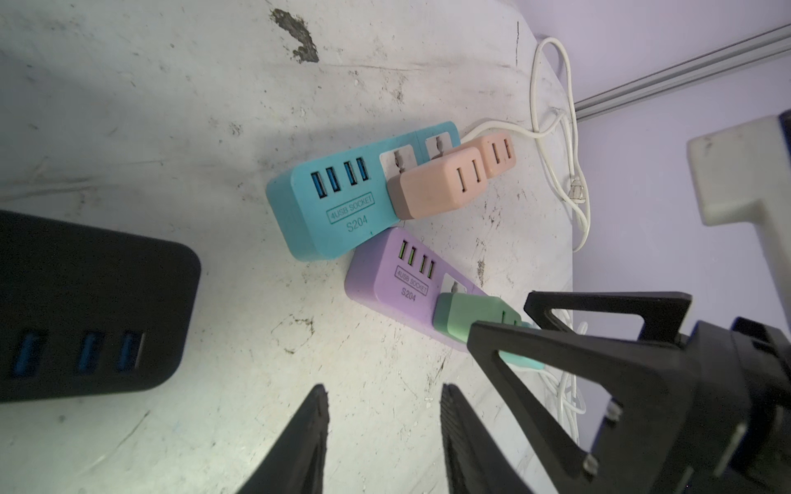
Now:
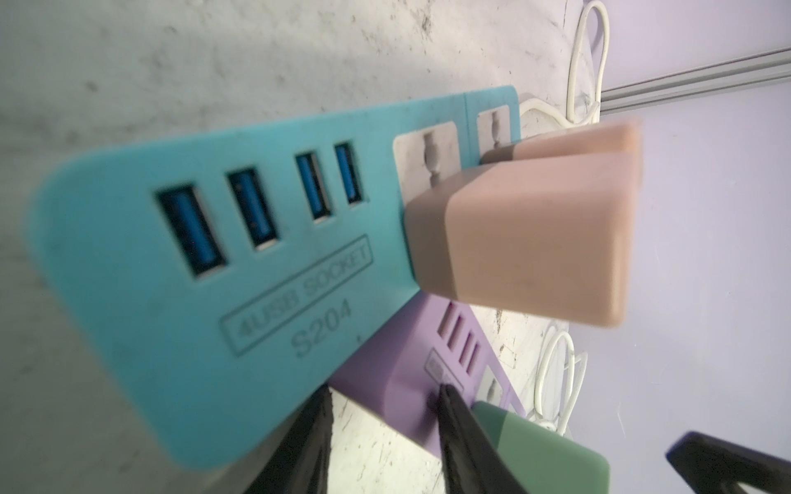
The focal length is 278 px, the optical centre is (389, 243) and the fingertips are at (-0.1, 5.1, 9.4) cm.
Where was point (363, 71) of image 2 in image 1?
[367, 127]
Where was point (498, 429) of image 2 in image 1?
[453, 298]
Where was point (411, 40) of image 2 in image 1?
[391, 106]
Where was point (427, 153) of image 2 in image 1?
[397, 160]
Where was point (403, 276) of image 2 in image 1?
[389, 211]
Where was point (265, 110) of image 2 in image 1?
[326, 150]
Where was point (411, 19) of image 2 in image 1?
[390, 96]
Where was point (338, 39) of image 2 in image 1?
[354, 115]
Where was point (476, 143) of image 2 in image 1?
[426, 153]
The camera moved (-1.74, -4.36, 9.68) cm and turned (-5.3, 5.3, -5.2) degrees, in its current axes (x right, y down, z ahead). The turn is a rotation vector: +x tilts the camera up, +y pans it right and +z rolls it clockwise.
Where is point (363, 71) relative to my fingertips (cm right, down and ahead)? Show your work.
In image 1: (367, 127)
Lens distortion: small, but non-square pixels can throw off triangulation
Estimated depth: about 10.1 cm
Right of the camera: about -0.9 cm
Down from the camera: about -5.8 cm
From the fingertips = (right, down, depth) - fingertips = (-0.9, -5.8, 10.1) - (-0.1, 5.1, 9.4) = (-0.8, -10.9, 0.7) cm
Between the fingers? no
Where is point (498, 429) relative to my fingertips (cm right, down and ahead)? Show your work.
In image 1: (453, 298)
Lens distortion: small
Without the rotation = (453, 298) rotated by (5.3, -5.3, 5.2) degrees = (422, 275)
Shift in y = 275 - 429 = -154 px
Pixels from centre = 275 - 243 = 32 px
Depth = (focal length * move down - pixels from centre * move ahead) / shift = (278 * (-4.36) - 32 * 9.68) / (-154) = (-1212.08 - 309.76) / (-154) = -1521.84 / (-154) = 9.9 cm
Right of the camera: about 3.9 cm
Down from the camera: about 6.2 cm
From the fingertips = (right, down, depth) - fingertips = (3.9, 6.2, 9.9) - (-0.1, 5.1, 9.4) = (4.0, 1.1, 0.5) cm
Between the fingers? maybe
